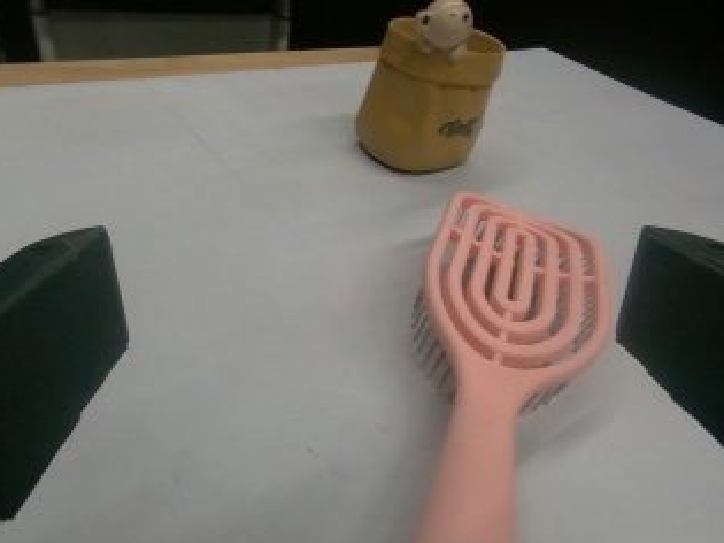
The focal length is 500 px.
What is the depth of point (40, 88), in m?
0.335
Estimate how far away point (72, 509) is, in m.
0.137
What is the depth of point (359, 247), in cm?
25.5
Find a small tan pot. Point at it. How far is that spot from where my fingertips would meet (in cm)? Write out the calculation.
Where the fingertips would meet: pixel (370, 255), depth: about 10.8 cm
Small tan pot: pixel (426, 97), depth: about 29.4 cm
Forward = object depth - fingertip depth = 29.4 - 10.8 = 18.6 cm
Right of the fingertips: about 4.1 cm
Down from the fingertips: about -10.1 cm
Distance = sqrt(forward^2 + right^2 + down^2) = sqrt(18.6^2 + 4.1^2 + (-10.1)^2) = 21.6 cm
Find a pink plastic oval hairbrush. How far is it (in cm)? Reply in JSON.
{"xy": [513, 302], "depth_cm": 19.0}
